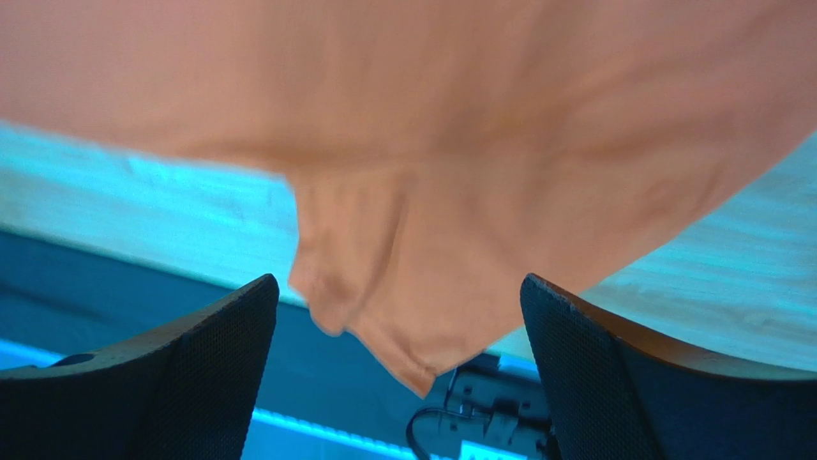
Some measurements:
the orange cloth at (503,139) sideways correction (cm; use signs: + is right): 5.0
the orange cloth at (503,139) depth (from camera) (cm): 20.4
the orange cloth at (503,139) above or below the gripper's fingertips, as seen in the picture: above
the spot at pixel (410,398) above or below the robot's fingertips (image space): below
